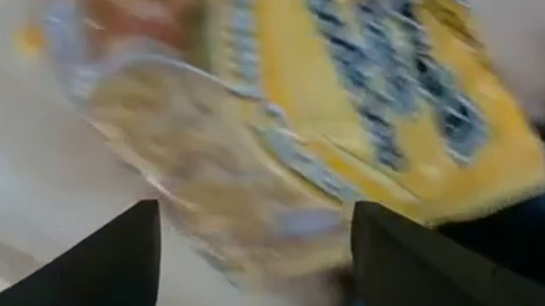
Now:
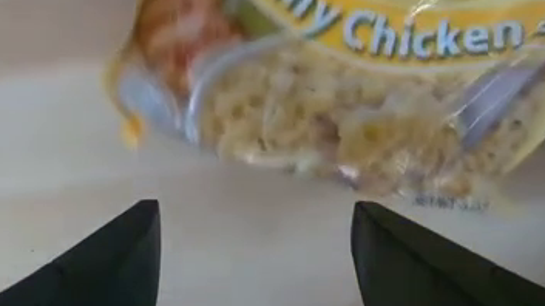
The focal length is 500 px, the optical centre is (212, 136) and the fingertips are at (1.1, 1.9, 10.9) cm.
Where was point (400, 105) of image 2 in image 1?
[250, 186]
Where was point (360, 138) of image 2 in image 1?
[205, 189]
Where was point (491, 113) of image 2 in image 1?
[300, 232]
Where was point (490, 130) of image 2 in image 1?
[289, 242]
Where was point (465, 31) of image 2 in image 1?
[330, 173]
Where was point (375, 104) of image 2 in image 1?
[236, 173]
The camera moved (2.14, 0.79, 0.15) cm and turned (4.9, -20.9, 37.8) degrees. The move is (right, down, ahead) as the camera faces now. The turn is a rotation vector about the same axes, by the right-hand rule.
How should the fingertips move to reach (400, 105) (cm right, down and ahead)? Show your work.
Match in image 1: (250, 186)
Lens distortion: small
Without the rotation = (250, 186) rotated by (-4.9, 20.9, -37.8) degrees = (477, 133)
Parallax in x = 477 − 400 = 77 px
Pixels from centre = 477 − 212 = 265 px
Depth = (focal length × move right − pixels from centre × move ahead) / parallax = (500 × 2.14 − 265 × 0.15) / 77 = (1070 − 39.75) / 77 = 1030.25 / 77 = 13.4 cm
Right of the camera = (x − centre x) × depth / focal length = (400 − 212) × 13.4 / 500 = 5.0 cm
Down from the camera = (y − centre y) × depth / focal length = (105 − 136) × 13.4 / 500 = -0.8 cm
From the fingertips = (right, down, depth) − fingertips = (5.0, -0.8, 13.4) − (1.1, 1.9, 10.9) = (3.9, -2.7, 2.5) cm
Between the fingers? no
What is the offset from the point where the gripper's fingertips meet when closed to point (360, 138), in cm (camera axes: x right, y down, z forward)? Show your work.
Match in image 1: (205, 189)
Lens distortion: small
Without the rotation = (205, 189) rotated by (-4.9, 20.9, -37.8) degrees = (435, 166)
Parallax in x = 435 − 360 = 75 px
Pixels from centre = 435 − 212 = 223 px
Depth = (focal length × move right − pixels from centre × move ahead) / parallax = (500 × 2.14 − 223 × 0.15) / 75 = (1070 − 33.45) / 75 = 1036.55 / 75 = 13.8 cm
Right of the camera = (x − centre x) × depth / focal length = (360 − 212) × 13.8 / 500 = 4.1 cm
Down from the camera = (y − centre y) × depth / focal length = (138 − 136) × 13.8 / 500 = 0.1 cm
From the fingertips = (right, down, depth) − fingertips = (4.1, 0.1, 13.8) − (1.1, 1.9, 10.9) = (3.0, -1.8, 2.9) cm
Between the fingers? no
